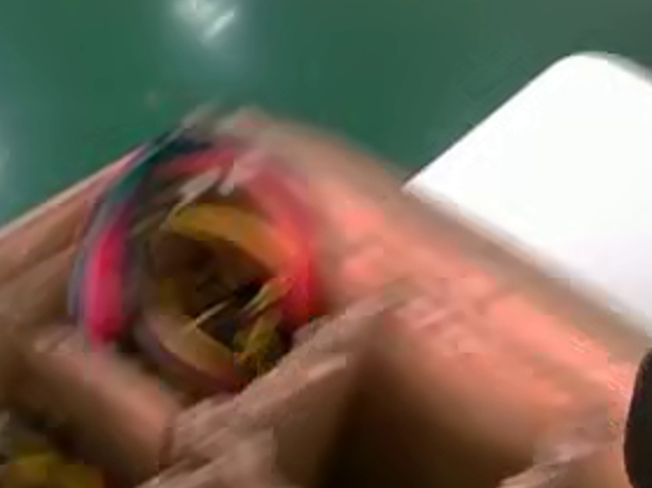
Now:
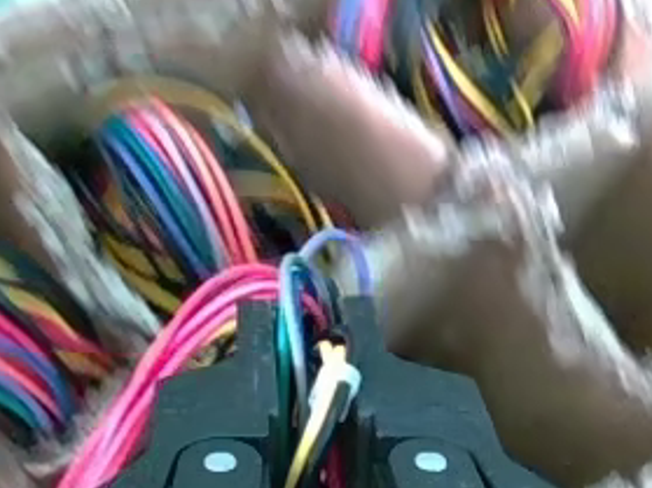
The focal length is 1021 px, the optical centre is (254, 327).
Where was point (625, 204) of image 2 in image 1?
[366, 406]
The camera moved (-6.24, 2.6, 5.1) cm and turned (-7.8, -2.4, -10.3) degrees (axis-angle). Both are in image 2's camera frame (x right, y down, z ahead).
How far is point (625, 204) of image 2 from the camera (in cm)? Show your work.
In image 1: (366, 406)
Lens distortion: small
With the camera's turn undone = (366, 406) rotated by (7.8, 2.4, 10.3) degrees = (405, 290)
Disparity in x = 405 - 625 = -220 px
Pixels from centre = 405 - 254 = 151 px
Depth = (focal length · move right - pixels from centre · move ahead) / disparity = (1021 · (-6.24) - 151 · 5.1) / (-220) = (-6371.04 - 770.1) / (-220) = -7141.14 / (-220) = 32.5 cm
